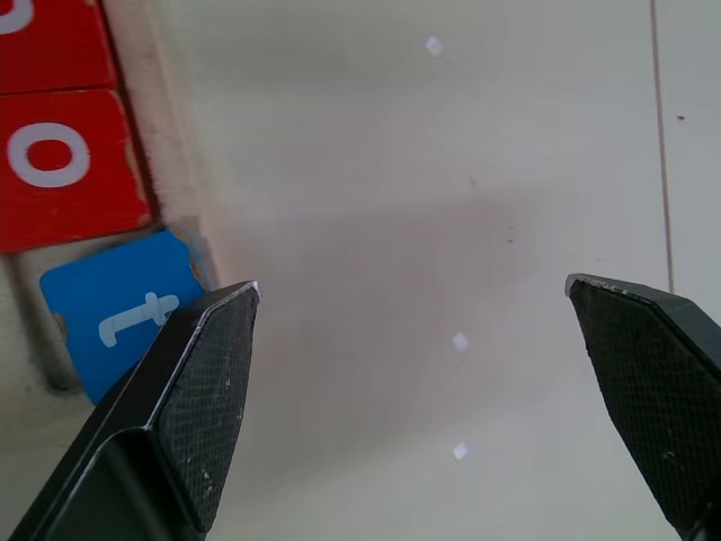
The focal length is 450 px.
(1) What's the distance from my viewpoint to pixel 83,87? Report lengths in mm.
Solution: Around 93 millimetres
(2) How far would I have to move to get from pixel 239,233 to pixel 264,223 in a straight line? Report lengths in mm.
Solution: Around 7 millimetres
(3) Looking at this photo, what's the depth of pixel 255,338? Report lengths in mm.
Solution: Around 108 millimetres
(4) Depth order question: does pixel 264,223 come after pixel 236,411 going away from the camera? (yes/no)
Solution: Yes
